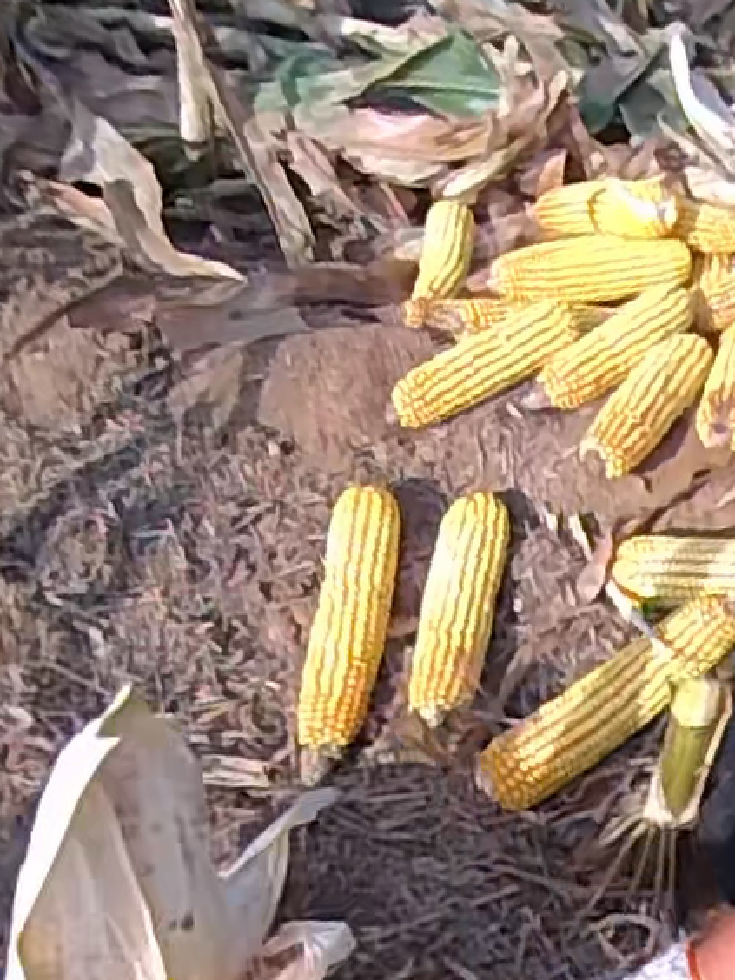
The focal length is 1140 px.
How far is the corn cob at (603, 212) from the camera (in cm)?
123.1
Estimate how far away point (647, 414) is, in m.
0.94
